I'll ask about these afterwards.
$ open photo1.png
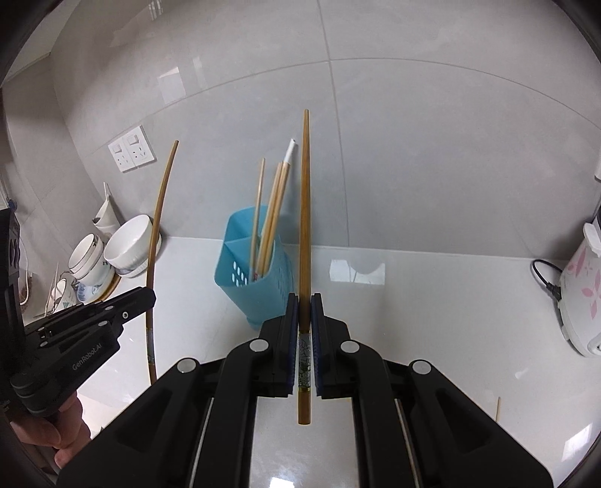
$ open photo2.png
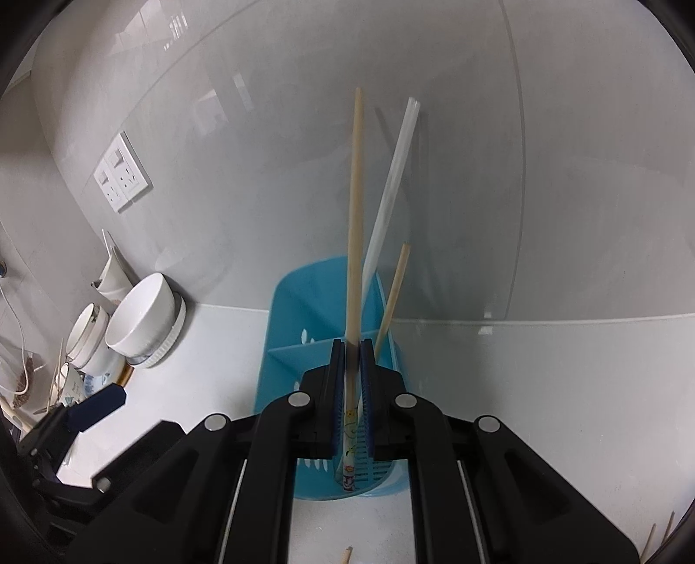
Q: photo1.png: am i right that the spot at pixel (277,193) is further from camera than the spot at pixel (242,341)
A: no
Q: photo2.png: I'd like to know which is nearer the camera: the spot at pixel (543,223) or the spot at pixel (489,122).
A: spot at pixel (489,122)
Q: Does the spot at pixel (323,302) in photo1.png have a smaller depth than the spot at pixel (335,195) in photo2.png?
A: no
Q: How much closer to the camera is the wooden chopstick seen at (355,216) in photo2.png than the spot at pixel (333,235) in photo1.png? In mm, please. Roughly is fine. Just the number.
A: 317
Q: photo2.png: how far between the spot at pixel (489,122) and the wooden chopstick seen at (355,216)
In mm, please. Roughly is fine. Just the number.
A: 108
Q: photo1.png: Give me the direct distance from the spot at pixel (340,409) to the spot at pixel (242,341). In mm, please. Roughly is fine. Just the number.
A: 193
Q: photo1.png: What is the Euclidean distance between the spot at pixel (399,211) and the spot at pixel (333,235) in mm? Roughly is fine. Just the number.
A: 137
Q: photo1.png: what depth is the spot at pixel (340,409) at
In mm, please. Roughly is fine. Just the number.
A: 255
